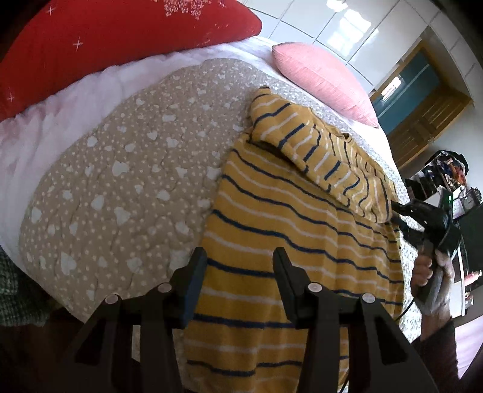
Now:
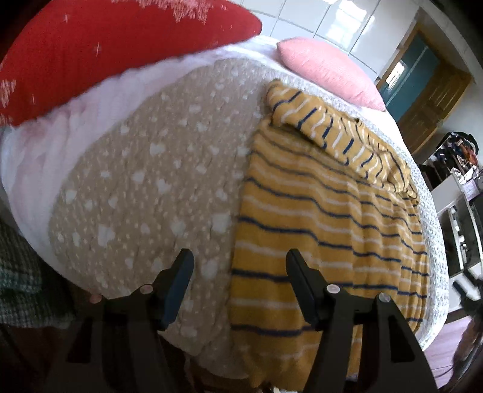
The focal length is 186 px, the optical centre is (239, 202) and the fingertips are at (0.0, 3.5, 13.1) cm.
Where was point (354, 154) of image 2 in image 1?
[338, 179]
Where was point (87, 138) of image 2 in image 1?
[57, 143]
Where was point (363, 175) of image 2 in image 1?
[344, 204]
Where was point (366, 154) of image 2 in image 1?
[351, 179]
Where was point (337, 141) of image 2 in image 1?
[320, 163]
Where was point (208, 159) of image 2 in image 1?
[173, 182]
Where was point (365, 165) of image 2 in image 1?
[348, 191]
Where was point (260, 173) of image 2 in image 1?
[228, 201]
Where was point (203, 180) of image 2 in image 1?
[165, 208]
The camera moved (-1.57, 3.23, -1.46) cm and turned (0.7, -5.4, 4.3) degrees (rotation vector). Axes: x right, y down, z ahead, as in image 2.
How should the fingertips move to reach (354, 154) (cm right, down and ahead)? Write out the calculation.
Same point in image 1: (338, 179)
Lens distortion: too large to triangulate
Depth by eye ~ 24.2 cm
Right of the camera ~ 17.9 cm
Down from the camera ~ -7.5 cm
From the fingertips = (right, down, depth) - fingertips = (17.9, -7.5, 24.2) - (0.0, 3.5, 13.1) = (17.9, -11.0, 11.1) cm
Between the fingers? no
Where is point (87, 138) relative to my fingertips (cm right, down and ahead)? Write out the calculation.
Same point in image 1: (57, 143)
Lens distortion: too large to triangulate
Depth by eye ~ 15.9 cm
Right of the camera ~ -18.3 cm
Down from the camera ~ -7.8 cm
From the fingertips = (right, down, depth) - fingertips = (-18.3, -7.8, 15.9) - (0.0, 3.5, 13.1) = (-18.3, -11.3, 2.8) cm
Between the fingers? no
